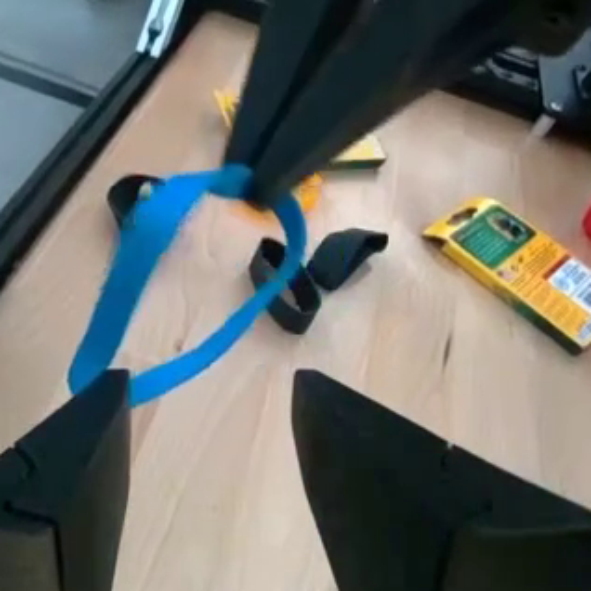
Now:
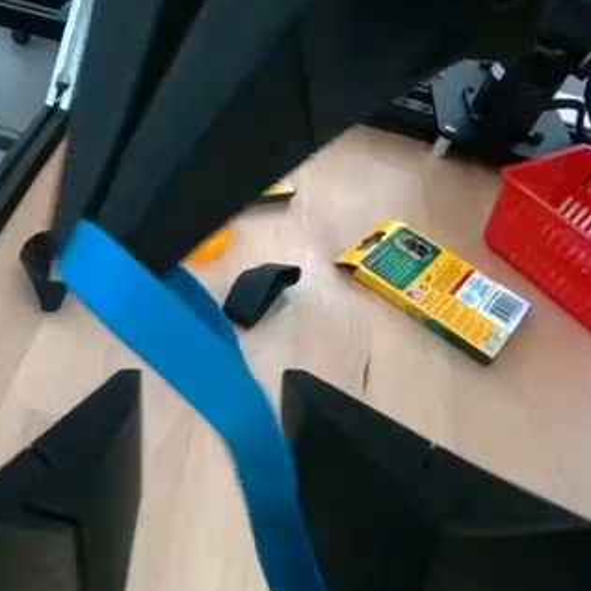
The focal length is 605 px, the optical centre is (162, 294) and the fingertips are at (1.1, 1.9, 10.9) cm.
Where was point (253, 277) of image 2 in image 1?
[338, 241]
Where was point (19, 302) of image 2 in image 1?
[104, 242]
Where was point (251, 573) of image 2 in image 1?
[314, 540]
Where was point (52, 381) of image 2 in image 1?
[136, 324]
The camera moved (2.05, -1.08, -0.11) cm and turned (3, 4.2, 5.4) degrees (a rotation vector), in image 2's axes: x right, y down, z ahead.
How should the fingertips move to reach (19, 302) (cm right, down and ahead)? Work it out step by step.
Match in image 1: (104, 242)
Lens distortion: small
Corrected for the turn = (104, 242) rotated by (-3, -4.2, -5.4) degrees = (56, 281)
Parallax in x = 56 - 19 = 37 px
Pixels from centre = 56 - 162 = -106 px
Depth = (focal length · move right - pixels from centre · move ahead) / parallax = (605 · 2.05 - (-106) · (-0.11)) / 37 = (1240.25 - 11.66) / 37 = 1228.59 / 37 = 33.2 cm
Right of the camera = (x - centre x) · depth / focal length = (19 - 162) · 33.2 / 605 = -7.8 cm
Down from the camera = (y - centre y) · depth / focal length = (302 - 294) · 33.2 / 605 = 0.4 cm
Offset = (right, down, depth) - fingertips = (-7.8, 0.4, 33.2) - (1.1, 1.9, 10.9) = (-8.9, -1.5, 22.3) cm
Would the fingertips close on that exact spot? no
